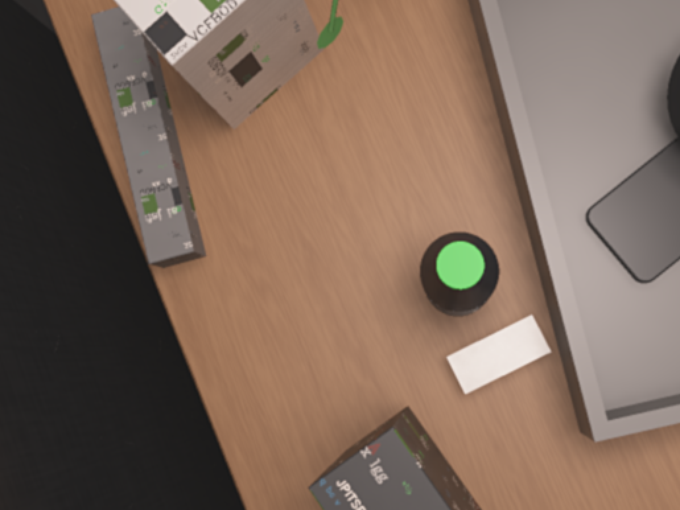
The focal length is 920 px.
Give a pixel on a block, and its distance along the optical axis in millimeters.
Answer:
(498,354), 712 millimeters

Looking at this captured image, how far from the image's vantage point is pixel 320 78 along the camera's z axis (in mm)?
770

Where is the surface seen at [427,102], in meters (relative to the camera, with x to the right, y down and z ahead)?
(0.072, -0.126, 0.757)

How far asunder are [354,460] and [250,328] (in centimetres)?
24.4

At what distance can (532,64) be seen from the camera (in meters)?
0.75

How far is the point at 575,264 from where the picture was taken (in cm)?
72.7

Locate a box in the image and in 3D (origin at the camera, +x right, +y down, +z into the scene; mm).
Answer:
[223,19], at (-75, -153, 599)

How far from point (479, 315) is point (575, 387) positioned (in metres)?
0.10

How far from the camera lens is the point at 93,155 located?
1.20 m

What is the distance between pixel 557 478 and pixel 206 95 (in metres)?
0.40

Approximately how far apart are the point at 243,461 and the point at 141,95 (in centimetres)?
30.5

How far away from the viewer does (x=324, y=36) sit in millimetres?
625

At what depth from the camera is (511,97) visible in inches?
26.53

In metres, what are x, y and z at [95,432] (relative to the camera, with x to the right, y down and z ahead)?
(-0.219, 0.159, 0.833)

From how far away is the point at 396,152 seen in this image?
0.76 meters

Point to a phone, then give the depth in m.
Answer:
(676, 201), 0.714 m

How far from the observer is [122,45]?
751mm
